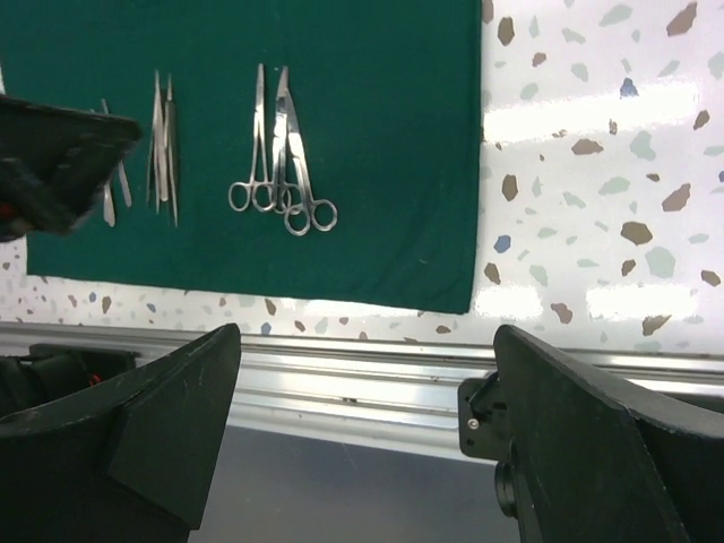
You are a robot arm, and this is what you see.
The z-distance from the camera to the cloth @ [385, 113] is 381 mm.
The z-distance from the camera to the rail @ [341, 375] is 444 mm.
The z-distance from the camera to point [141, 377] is 96 mm.
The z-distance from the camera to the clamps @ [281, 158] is 424 mm.
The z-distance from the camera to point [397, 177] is 386 mm.
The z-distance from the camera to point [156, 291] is 522 mm.
